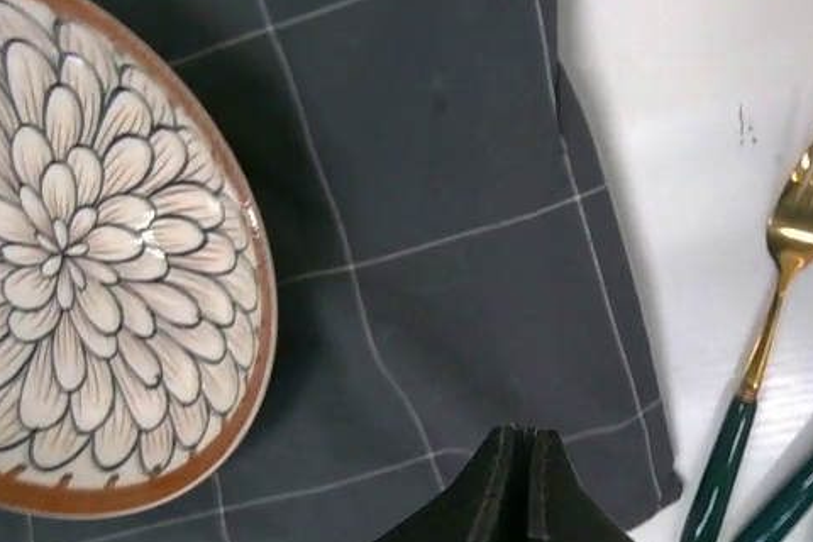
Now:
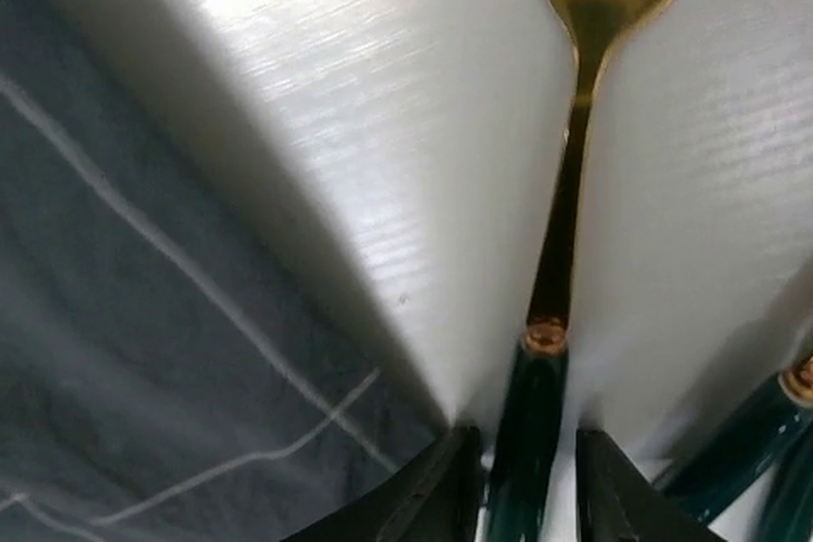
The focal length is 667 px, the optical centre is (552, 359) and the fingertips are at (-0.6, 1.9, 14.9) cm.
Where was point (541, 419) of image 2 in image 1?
[735, 435]
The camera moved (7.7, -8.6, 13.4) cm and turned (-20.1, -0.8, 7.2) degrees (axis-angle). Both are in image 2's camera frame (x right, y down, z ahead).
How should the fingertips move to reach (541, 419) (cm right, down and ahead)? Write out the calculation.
Same point in image 1: (735, 435)
Lens distortion: small
Without the rotation = (735, 435) rotated by (20.1, 0.8, -7.2) degrees = (744, 173)
Disparity in y = 173 − 419 = -246 px
Pixels from centre = 173 − 359 = -186 px
Depth = (focal length × move down − pixels from centre × move ahead) / disparity = (667 × (-8.6) − (-186) × 13.4) / (-246) = (-5736.2 − (-2492.4)) / (-246) = -3243.8 / (-246) = 13.2 cm
Right of the camera = (x − centre x) × depth / focal length = (541 − 552) × 13.2 / 667 = -0.2 cm
Down from the camera = (y − centre y) × depth / focal length = (419 − 359) × 13.2 / 667 = 1.2 cm
From the fingertips = (right, down, depth) − fingertips = (-0.2, 1.2, 13.2) − (-0.6, 1.9, 14.9) = (0.4, -0.7, -1.7) cm
Between the fingers? maybe
